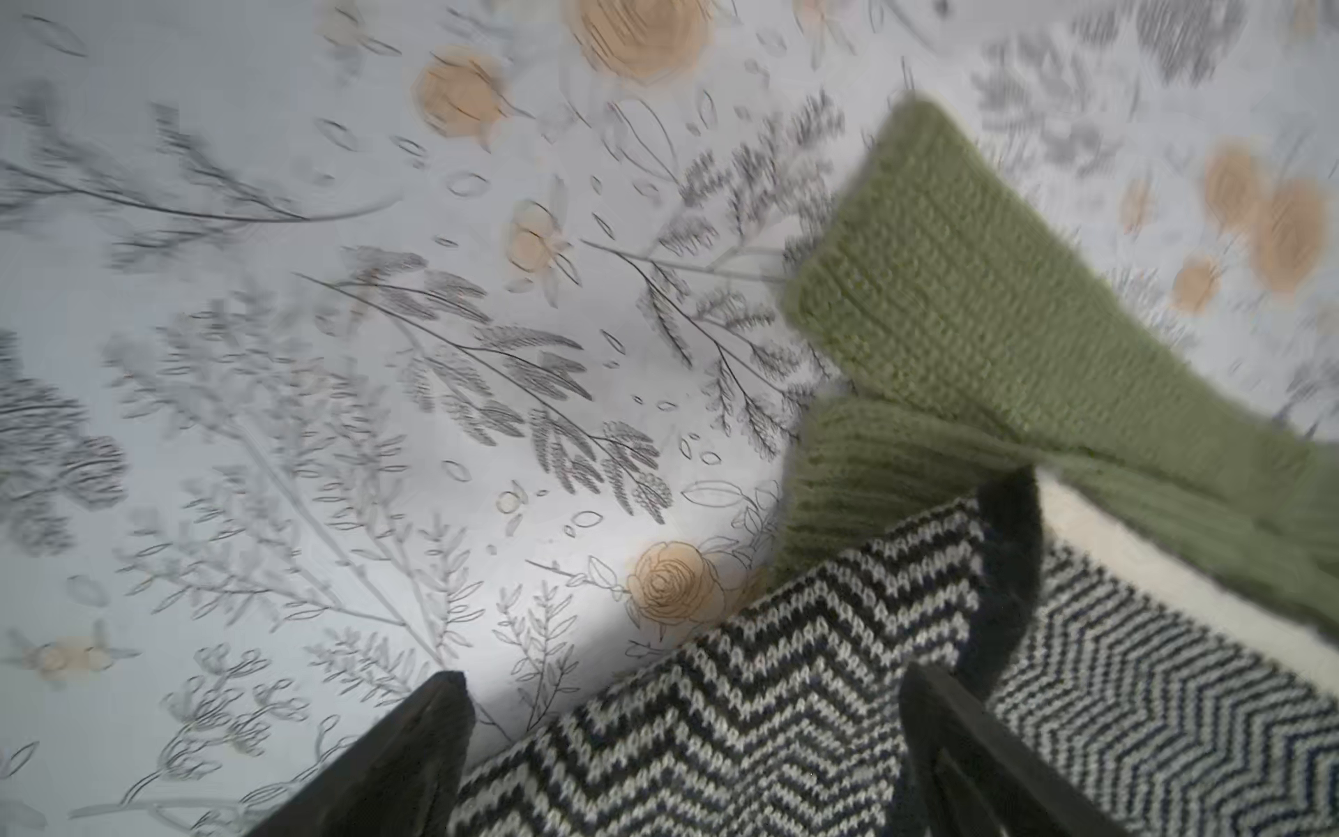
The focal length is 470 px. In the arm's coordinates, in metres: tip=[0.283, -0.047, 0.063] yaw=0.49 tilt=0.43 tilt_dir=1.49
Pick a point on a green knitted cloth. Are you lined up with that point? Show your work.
Green knitted cloth: at (997, 358)
Where the gripper would land: (634, 571)
Gap right in the image ≈ 0.127 m
Gap up in the image ≈ 0.062 m
Image right, in the arm's axes = (cos(yaw), sin(yaw)) = (cos(0.49), sin(0.49)) = (0.882, 0.471)
Image up, in the arm's axes = (-sin(yaw), cos(yaw)) = (-0.471, 0.882)
Move = gap right * image right + gap up * image up = 0.127 * (0.882, 0.471) + 0.062 * (-0.471, 0.882) = (0.083, 0.115) m
Target = tip + move = (0.283, -0.047) + (0.083, 0.115) = (0.366, 0.068) m
Length of the move = sqrt(0.083^2 + 0.115^2) = 0.142 m
Lined up (within 0.02 m)? 0.142 >= 0.02, so no
